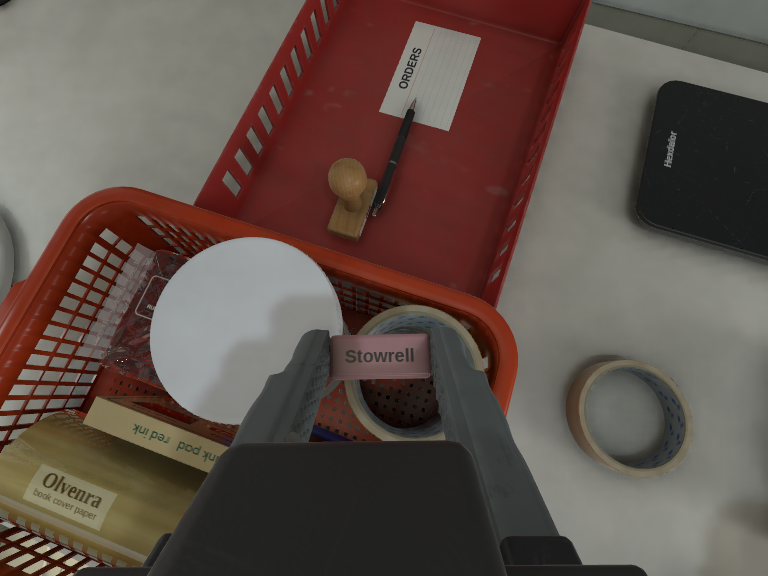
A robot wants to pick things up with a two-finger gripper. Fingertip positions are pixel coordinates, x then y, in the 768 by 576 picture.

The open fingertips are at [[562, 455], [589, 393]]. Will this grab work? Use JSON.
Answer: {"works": false, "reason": "finger_hits_object"}

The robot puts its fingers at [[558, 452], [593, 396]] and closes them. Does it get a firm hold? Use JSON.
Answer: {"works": false, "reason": "slips"}

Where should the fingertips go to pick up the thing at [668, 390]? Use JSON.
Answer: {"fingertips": [[623, 446], [626, 488]]}

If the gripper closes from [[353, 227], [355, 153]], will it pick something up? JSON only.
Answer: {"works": true}

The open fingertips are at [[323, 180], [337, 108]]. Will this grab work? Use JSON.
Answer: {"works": false, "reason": "finger_hits_object"}

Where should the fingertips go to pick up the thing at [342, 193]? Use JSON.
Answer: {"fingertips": [[320, 195], [379, 184]]}

